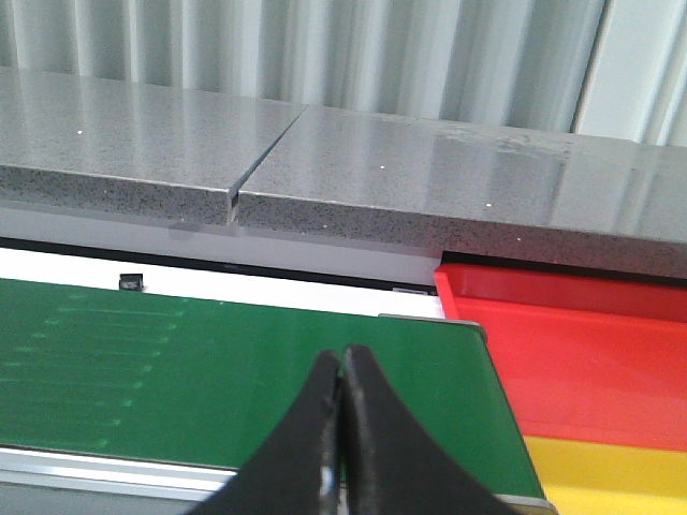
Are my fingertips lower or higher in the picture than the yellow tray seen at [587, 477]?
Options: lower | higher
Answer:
higher
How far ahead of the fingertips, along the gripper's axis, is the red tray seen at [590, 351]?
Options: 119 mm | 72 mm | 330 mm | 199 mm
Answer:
330 mm
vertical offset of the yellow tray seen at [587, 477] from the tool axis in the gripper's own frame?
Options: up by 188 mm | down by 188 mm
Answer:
down by 188 mm
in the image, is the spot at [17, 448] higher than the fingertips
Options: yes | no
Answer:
no
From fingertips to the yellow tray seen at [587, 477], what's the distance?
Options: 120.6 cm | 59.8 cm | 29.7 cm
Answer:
29.7 cm
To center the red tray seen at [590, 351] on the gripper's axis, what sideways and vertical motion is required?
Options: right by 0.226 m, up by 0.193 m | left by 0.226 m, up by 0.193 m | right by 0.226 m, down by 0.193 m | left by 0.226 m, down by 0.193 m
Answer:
right by 0.226 m, down by 0.193 m
